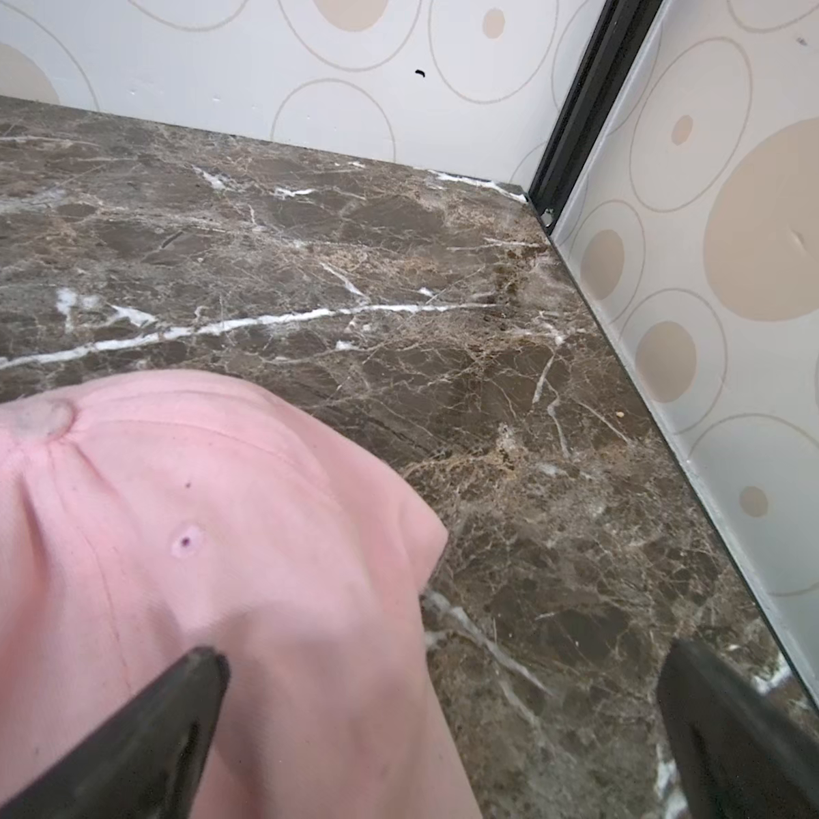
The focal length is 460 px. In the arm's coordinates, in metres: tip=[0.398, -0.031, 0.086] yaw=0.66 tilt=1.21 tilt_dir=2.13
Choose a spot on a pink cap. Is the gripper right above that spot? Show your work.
Pink cap: pixel (118, 521)
Spot straight below the gripper: (421, 697)
Gap right in the picture ~ -0.082 m
Gap up in the picture ~ 0.030 m
Picture right, in the arm's axes = (cos(yaw), sin(yaw)) = (cos(0.66), sin(0.66)) = (0.790, 0.613)
Picture up, in the arm's axes = (-sin(yaw), cos(yaw)) = (-0.613, 0.790)
Move = gap right * picture right + gap up * picture up = -0.082 * (0.790, 0.613) + 0.030 * (-0.613, 0.790) = (-0.083, -0.027) m
Target = tip + move = (0.398, -0.031) + (-0.083, -0.027) = (0.315, -0.058) m
Distance to move = sqrt((-0.083)**2 + (-0.027)**2) = 0.087 m
Lined up (within 0.02 m)? 0.087 >= 0.02, so no
